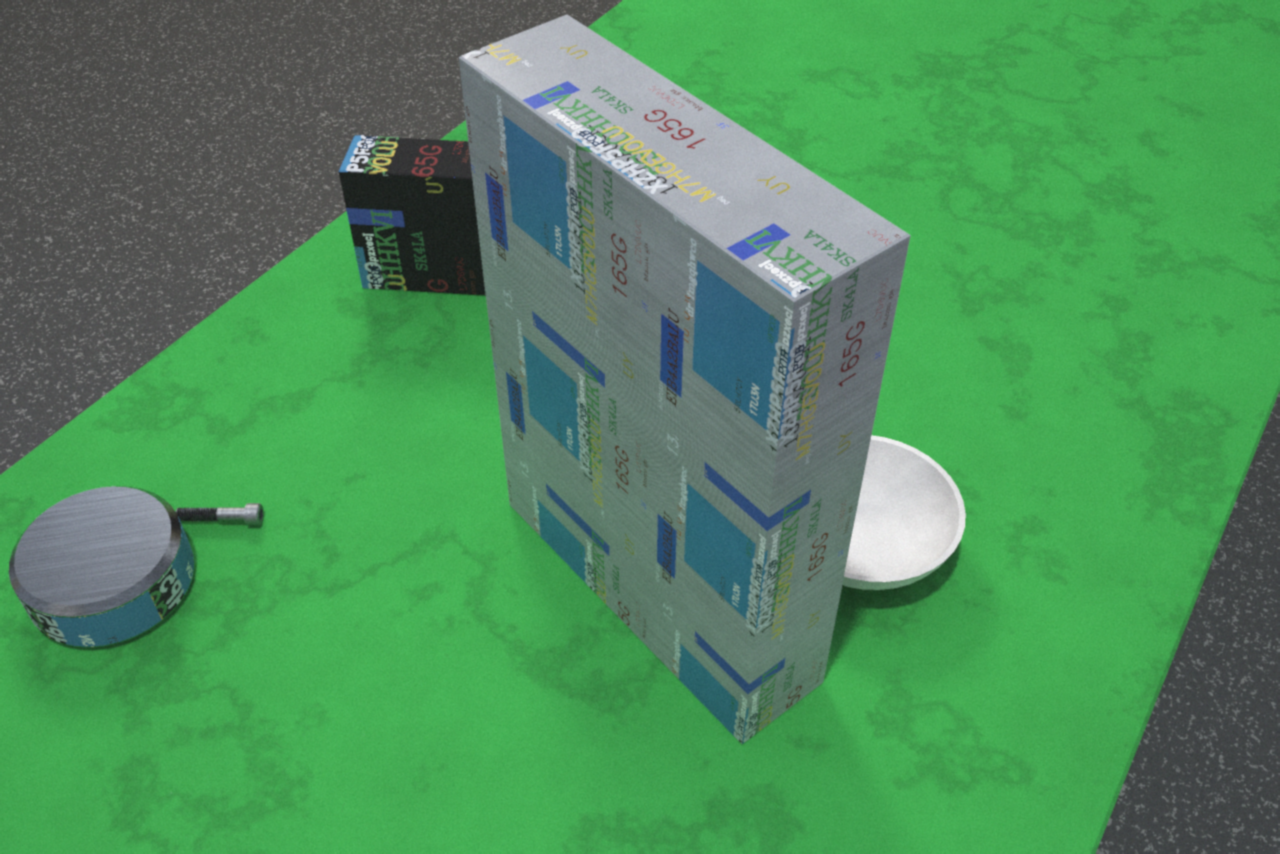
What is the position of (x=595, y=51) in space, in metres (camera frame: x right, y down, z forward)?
(-0.018, -0.152, 0.508)

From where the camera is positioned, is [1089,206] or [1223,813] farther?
[1223,813]

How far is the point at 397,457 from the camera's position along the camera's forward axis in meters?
0.733

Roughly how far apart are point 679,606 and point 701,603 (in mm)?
23

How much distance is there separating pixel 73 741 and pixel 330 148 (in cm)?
181.6

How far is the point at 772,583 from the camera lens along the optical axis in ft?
1.700

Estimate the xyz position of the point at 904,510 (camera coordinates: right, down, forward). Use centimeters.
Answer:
(14.6, 4.6, 69.7)

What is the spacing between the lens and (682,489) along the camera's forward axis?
1.730 ft

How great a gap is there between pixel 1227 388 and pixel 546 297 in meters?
0.463

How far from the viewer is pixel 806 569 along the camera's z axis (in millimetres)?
533

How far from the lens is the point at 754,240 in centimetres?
42.3

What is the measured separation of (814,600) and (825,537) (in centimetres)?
4.4

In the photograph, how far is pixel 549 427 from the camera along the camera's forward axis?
61.0 cm

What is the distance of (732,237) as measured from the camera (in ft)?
1.392

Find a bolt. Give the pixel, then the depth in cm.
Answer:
[224,514], 69.1 cm

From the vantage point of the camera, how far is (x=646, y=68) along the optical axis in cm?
49.9

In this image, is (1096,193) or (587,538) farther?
(1096,193)

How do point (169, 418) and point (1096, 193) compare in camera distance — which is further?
point (1096, 193)
